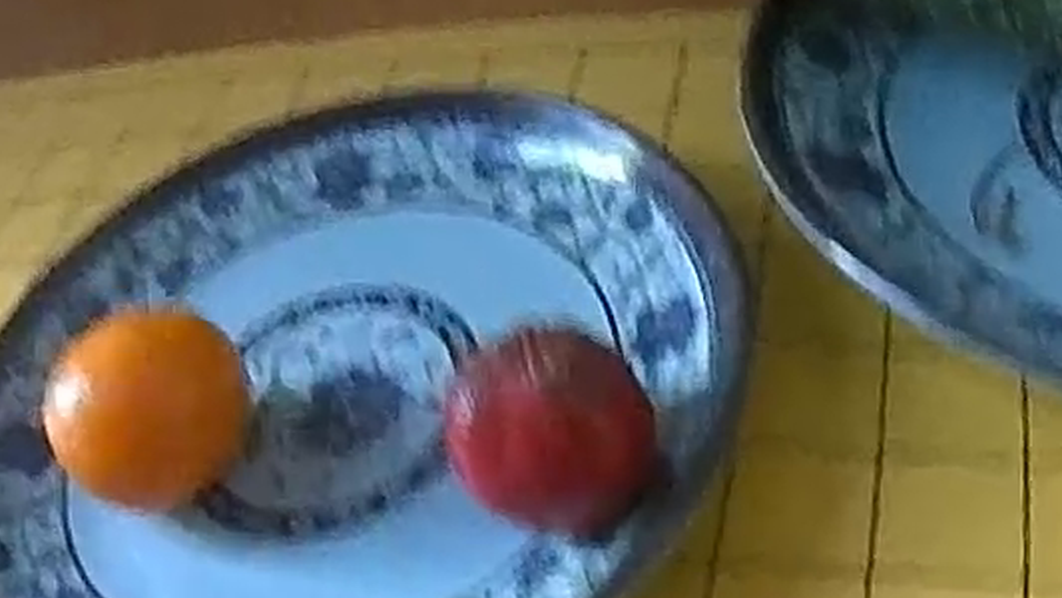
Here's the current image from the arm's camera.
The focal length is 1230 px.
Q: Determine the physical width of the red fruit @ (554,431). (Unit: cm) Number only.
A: 3.1
